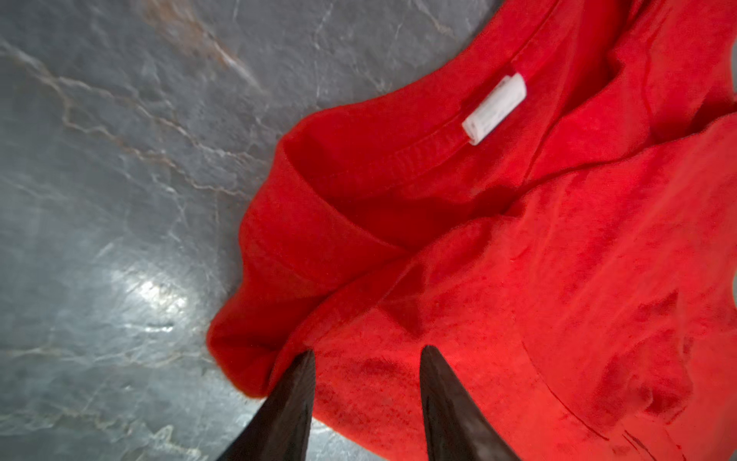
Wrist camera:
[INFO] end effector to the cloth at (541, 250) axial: 39 millimeters
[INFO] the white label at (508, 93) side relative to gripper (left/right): right
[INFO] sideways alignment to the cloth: right 82 millimeters
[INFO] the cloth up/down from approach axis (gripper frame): up 22 millimeters
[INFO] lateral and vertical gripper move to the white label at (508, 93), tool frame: right 52 millimeters / up 84 millimeters
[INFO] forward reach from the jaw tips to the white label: 41 millimeters
